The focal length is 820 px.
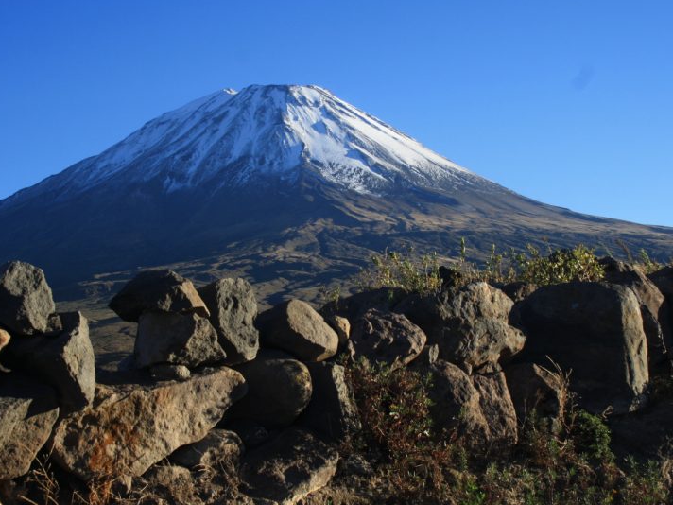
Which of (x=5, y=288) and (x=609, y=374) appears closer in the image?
(x=5, y=288)

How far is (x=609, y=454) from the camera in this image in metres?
5.99

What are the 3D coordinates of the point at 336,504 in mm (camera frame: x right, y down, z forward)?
(-3, 1495, 4847)

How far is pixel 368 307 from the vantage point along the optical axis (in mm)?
7150

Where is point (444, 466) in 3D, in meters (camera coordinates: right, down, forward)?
(0.72, 1.43, 5.44)

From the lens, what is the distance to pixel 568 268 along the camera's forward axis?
828 cm

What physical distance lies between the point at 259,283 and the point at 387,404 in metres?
54.4

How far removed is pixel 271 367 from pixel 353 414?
2.11 ft

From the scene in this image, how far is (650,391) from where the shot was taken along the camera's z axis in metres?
6.75

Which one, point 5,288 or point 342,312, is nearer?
point 5,288

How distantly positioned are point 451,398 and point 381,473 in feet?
2.78

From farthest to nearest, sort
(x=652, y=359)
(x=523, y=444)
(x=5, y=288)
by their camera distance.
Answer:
(x=652, y=359) > (x=523, y=444) > (x=5, y=288)

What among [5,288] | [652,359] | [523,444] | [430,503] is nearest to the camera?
[5,288]

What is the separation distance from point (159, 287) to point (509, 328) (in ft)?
9.86

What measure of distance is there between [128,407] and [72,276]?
235ft

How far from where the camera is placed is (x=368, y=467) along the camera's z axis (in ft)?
17.1

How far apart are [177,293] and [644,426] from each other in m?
3.82

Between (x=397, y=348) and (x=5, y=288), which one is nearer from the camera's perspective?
(x=5, y=288)

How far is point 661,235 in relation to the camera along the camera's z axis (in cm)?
7589

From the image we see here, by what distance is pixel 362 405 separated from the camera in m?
5.54

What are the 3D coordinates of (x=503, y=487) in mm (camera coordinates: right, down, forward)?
(1107, 1558, 5422)

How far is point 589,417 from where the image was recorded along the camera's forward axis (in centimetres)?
617

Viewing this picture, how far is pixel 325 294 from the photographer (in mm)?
8398
